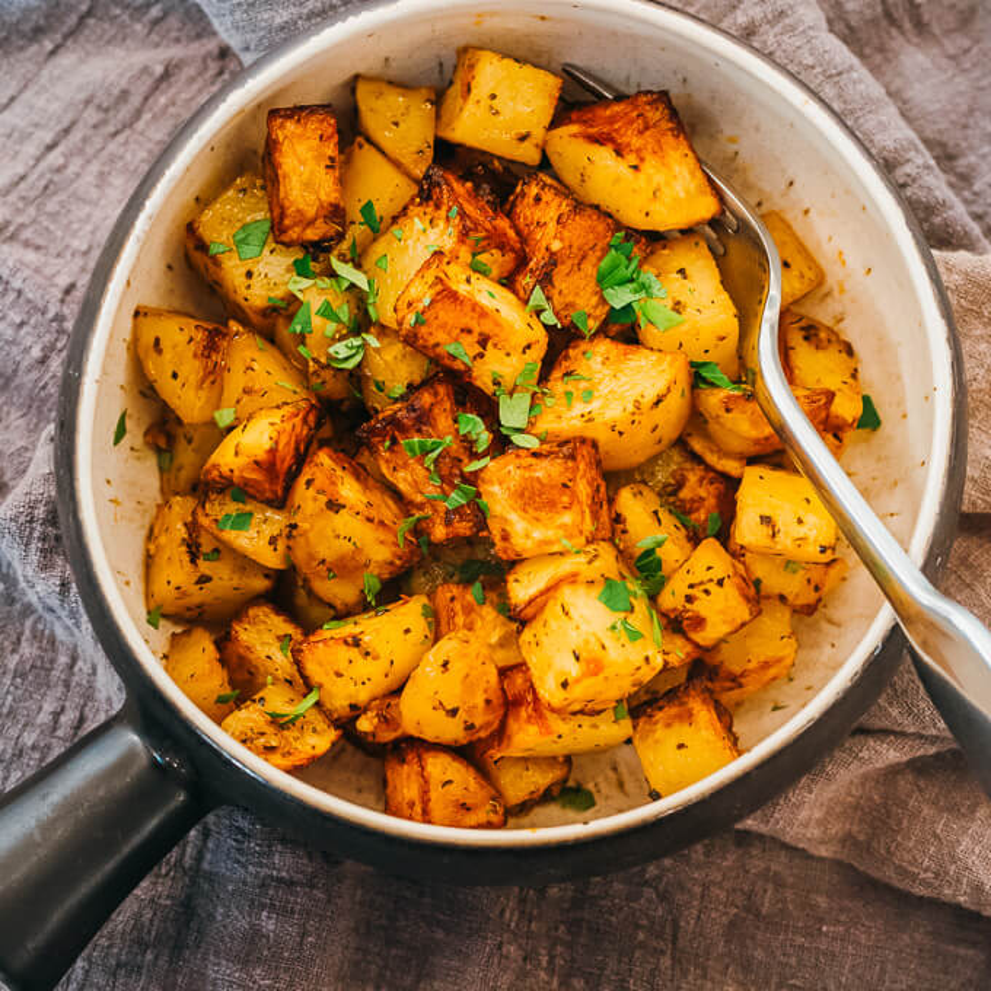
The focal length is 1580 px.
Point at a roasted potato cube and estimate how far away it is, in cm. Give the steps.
Position in the image: (633, 162)
Endpoints: (561, 121), (719, 212)
Size in the image = √((719 − 561)² + (212 − 121)²) = 182 px
Actual size ≈ 3.6 cm
Depth = focal length × actual size ÷ size in the image = 1580 × 3.6 ÷ 182 = 31.3 cm
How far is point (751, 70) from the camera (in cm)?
30.8
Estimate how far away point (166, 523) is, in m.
0.317
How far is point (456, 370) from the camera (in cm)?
31.0
